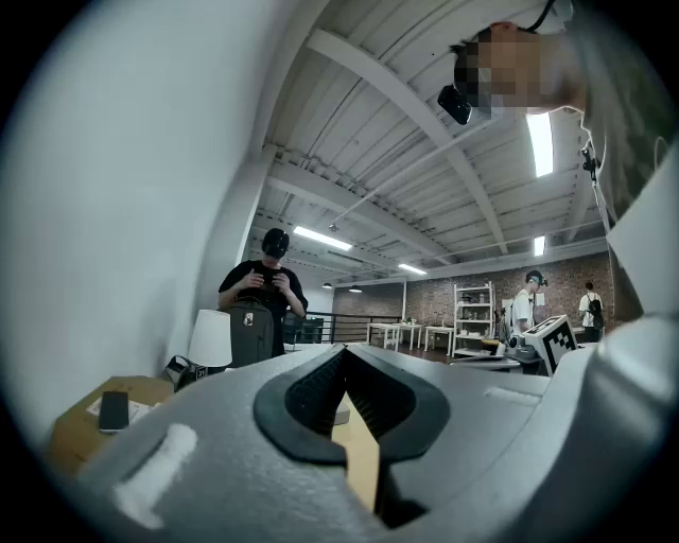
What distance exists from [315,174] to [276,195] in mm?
980

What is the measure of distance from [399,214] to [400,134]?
1.637 m

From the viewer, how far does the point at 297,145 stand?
162.8 cm

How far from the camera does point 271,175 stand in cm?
172.7

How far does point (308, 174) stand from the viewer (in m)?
2.004

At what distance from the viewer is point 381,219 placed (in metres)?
2.681

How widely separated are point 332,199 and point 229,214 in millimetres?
1386

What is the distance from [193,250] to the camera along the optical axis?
785 millimetres

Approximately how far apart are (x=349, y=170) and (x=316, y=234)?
119.5 centimetres

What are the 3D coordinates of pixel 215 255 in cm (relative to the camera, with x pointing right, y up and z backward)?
(-104.6, 12.1, -112.9)

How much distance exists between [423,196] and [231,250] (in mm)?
2681

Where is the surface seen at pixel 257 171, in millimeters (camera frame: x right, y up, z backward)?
(-903, 1055, -1439)

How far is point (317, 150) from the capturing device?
66.78 inches

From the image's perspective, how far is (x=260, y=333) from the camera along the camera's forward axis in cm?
70.3

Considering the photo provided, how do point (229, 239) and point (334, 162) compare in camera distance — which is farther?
point (334, 162)

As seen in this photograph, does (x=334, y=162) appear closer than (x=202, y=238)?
No

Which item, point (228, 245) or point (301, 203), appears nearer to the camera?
point (228, 245)

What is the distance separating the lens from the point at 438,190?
204.9 cm

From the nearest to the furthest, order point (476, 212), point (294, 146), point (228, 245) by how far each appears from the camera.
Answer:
point (228, 245), point (294, 146), point (476, 212)

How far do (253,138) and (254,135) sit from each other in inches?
1.70

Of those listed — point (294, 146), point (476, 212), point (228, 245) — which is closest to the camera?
point (228, 245)

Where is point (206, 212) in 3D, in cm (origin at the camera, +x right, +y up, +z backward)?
(-89.3, 37.7, -83.8)

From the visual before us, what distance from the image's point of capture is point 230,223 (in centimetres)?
122.8
